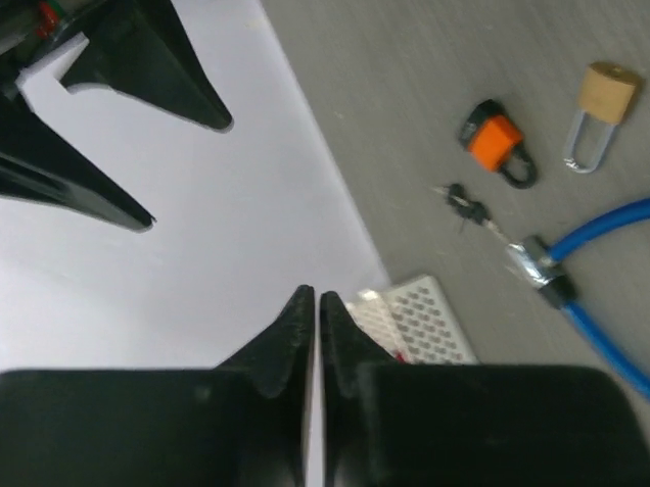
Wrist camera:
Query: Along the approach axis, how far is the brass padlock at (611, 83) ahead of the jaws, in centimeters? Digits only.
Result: 14.3
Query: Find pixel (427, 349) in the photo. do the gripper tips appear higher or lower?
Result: Higher
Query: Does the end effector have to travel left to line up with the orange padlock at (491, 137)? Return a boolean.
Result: False
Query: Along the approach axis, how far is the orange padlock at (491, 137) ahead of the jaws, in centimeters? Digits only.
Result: 20.1
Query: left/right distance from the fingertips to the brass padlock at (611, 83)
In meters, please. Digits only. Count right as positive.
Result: 0.164
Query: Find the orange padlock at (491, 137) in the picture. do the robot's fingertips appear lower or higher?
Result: Lower
